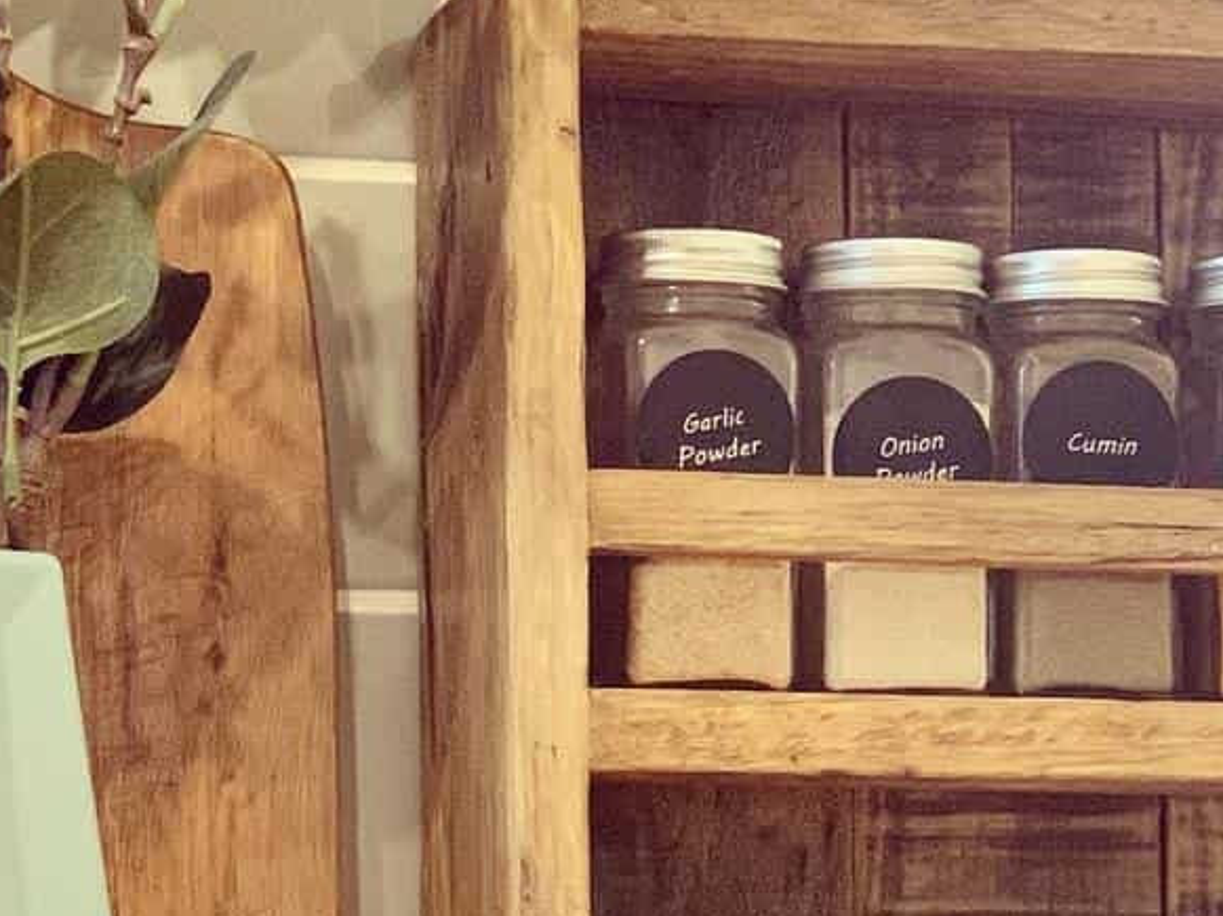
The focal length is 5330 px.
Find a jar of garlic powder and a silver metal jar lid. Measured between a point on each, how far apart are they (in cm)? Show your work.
Jar of garlic powder: at (699, 422), depth ≈ 124.1 cm
Silver metal jar lid: at (1076, 276), depth ≈ 126.9 cm
Difference across the image ≈ 9.7 cm
Depth difference = 126.9 - 124.1 = 2.8 cm
Straight-line distance = √(difference across the image² + depth difference²) = √(9.7² + 2.8²) = 10.1 cm
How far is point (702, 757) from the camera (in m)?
1.221
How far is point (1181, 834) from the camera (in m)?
1.328
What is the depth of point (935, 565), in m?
1.238
